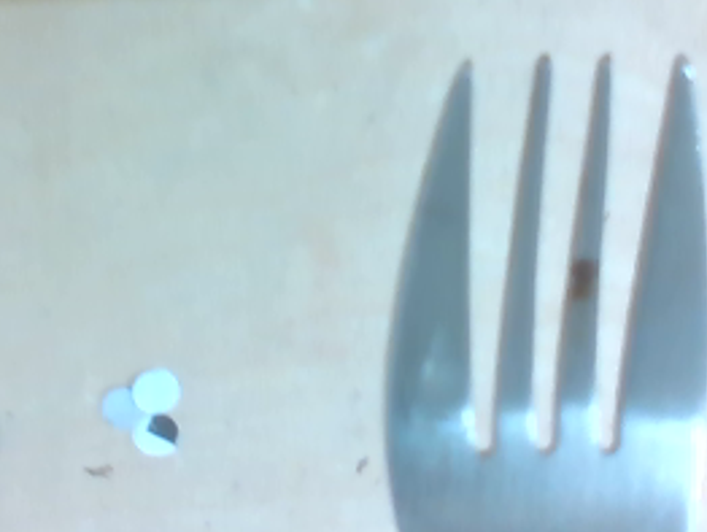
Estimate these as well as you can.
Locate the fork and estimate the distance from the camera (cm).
(549, 527), 32.7 centimetres
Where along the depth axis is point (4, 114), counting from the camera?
Maybe 31.2 centimetres.
